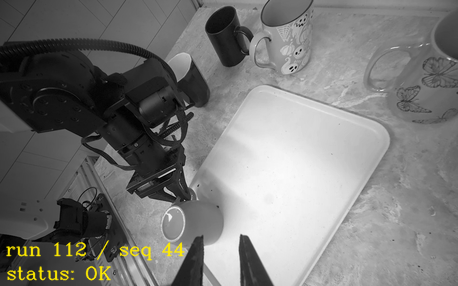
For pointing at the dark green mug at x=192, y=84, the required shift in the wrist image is up.
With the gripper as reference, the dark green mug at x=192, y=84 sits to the left.
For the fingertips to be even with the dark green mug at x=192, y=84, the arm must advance 13.9in.
